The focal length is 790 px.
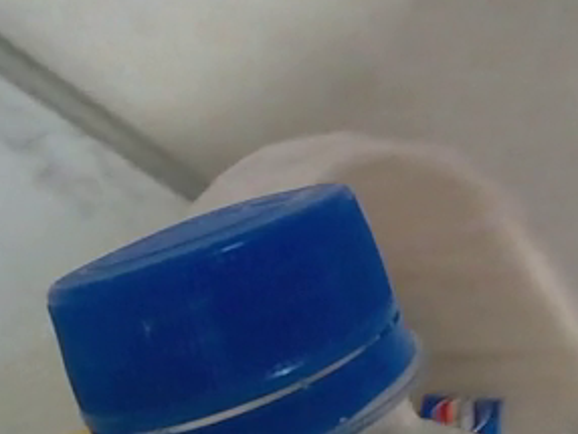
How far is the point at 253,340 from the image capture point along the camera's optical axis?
0.07 metres

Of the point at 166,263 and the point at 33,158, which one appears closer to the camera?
the point at 166,263

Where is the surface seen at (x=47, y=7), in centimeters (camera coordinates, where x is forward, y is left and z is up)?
(56.8, 16.6, 14.6)

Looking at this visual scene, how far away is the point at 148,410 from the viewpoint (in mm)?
75

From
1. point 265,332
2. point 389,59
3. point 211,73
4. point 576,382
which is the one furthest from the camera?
point 211,73

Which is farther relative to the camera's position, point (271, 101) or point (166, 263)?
point (271, 101)

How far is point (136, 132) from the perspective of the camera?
647 mm

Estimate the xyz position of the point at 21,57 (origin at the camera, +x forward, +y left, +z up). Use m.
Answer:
(0.593, 0.192, 0.115)

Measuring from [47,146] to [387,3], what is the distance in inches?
10.27

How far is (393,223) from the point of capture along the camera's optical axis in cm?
40.1

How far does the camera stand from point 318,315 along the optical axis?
7.6 cm

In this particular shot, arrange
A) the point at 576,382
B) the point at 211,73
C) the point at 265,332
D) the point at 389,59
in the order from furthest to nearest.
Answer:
the point at 211,73 > the point at 389,59 > the point at 576,382 > the point at 265,332

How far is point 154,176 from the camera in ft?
2.11

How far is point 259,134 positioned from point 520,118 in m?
0.20

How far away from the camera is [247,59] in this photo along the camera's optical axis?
1.877ft

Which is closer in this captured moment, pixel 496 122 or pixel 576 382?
pixel 576 382

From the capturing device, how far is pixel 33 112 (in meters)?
0.58

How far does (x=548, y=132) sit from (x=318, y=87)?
17.4 cm

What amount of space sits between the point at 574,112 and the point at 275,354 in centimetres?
53.0

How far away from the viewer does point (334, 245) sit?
7.8cm

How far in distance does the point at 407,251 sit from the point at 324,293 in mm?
352

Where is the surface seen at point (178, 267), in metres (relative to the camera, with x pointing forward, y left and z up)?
(0.075, 0.010, -0.005)
